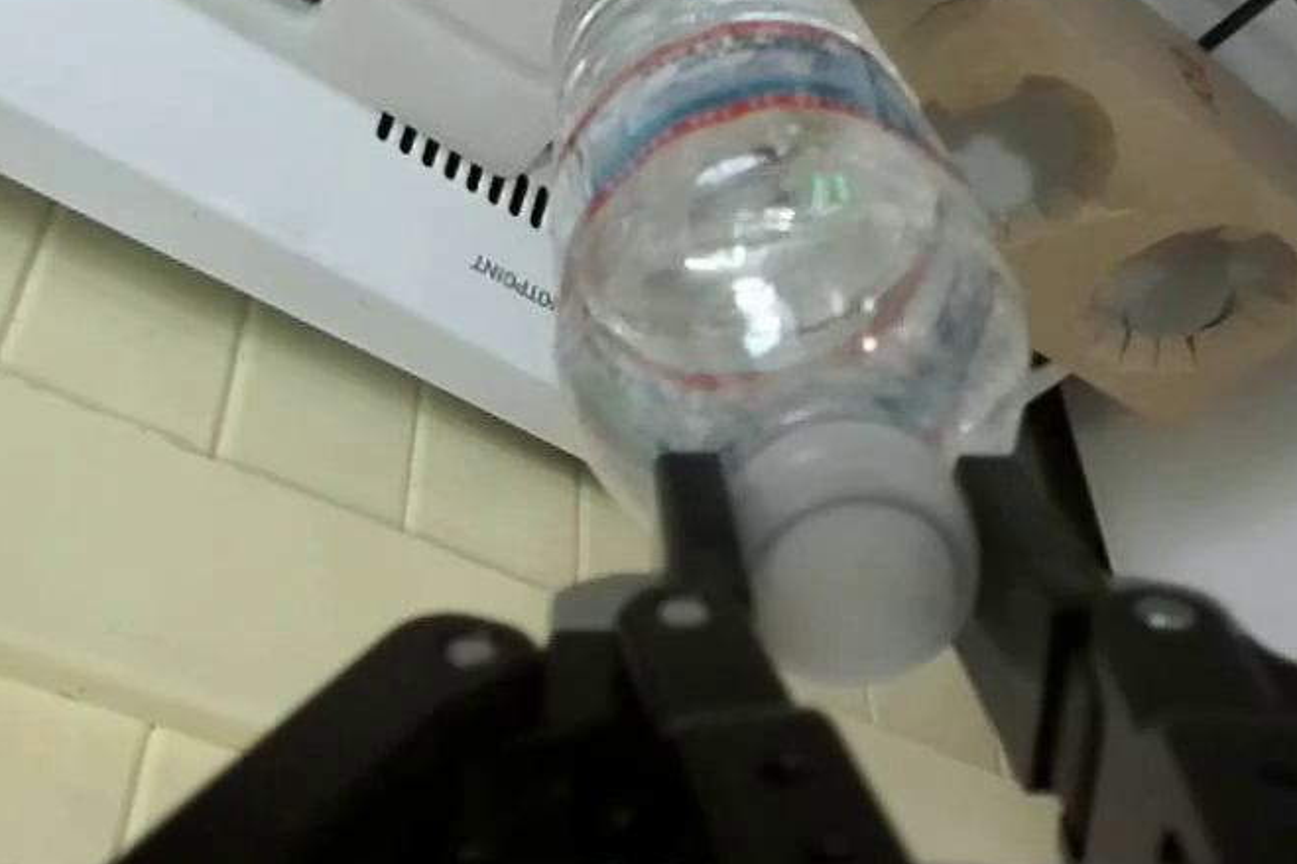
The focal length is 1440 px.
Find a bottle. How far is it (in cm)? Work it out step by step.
Position in the image: (790, 300)
Opposite edges: (580, 419), (957, 172)
Size in the image = sqrt((957 - 580)^2 + (419 - 172)^2) = 451 px
True size ≈ 5.7 cm
Depth = focal length * true size / size in the image = 1440 * 5.7 / 451 = 18.2 cm
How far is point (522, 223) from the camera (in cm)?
61.3
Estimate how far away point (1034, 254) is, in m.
0.544
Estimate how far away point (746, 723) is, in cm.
10.2
